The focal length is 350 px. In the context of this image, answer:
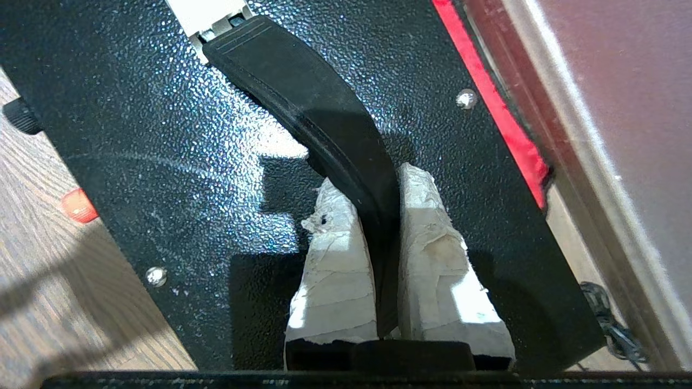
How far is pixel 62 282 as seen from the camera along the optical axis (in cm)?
39.0

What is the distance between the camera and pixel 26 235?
385 mm

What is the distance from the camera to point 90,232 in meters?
0.388

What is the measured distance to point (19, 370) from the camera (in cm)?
39.7

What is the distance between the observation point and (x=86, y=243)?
38.8cm

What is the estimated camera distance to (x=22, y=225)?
38.4 centimetres

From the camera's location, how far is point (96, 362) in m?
0.398

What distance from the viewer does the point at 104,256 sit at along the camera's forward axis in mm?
392
